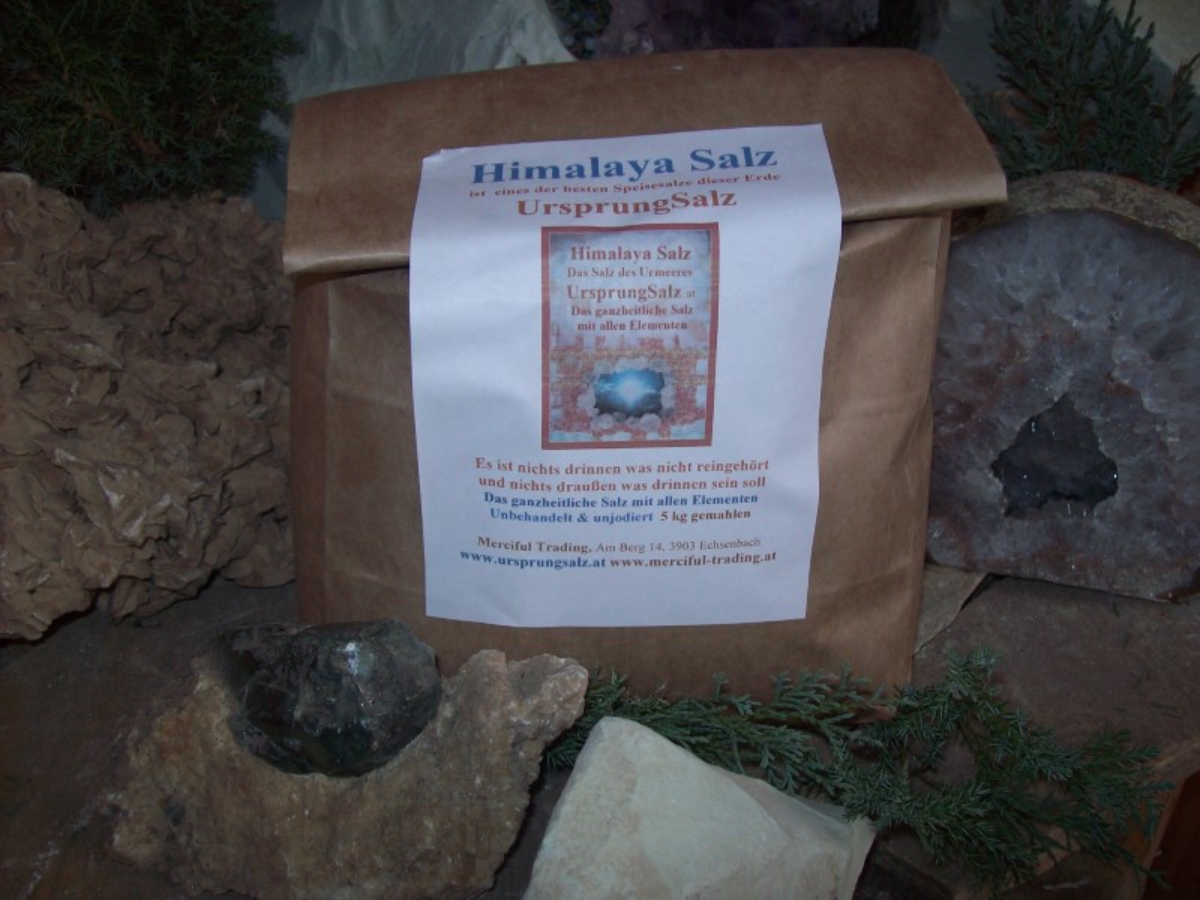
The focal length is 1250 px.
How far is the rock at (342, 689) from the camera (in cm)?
45.2
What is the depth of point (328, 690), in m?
0.42
